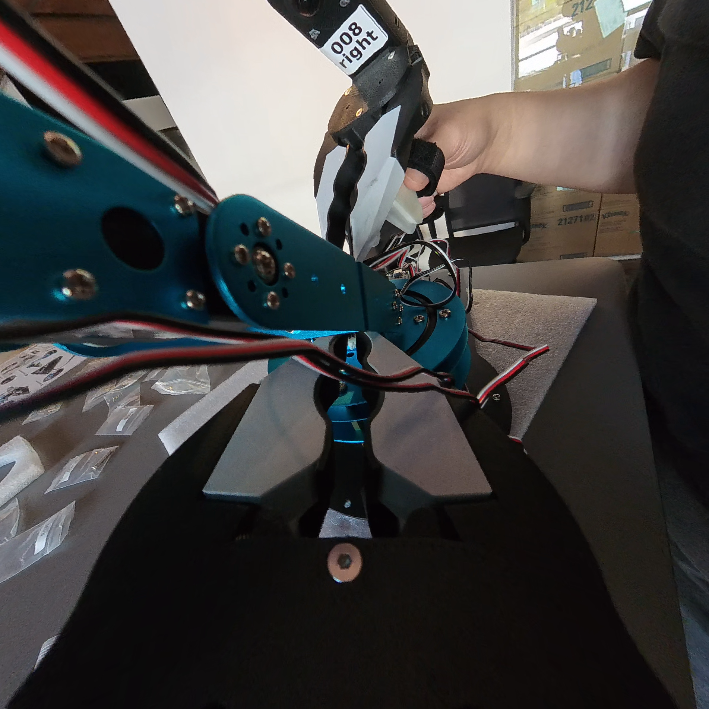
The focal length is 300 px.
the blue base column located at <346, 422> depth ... 5.8 inches
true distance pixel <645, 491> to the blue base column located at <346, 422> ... 5.7 inches
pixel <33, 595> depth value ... 8.1 inches
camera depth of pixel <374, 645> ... 1.6 inches
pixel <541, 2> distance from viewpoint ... 58.8 inches
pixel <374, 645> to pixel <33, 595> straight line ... 11.9 inches
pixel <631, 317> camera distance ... 8.9 inches
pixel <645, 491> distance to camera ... 5.6 inches
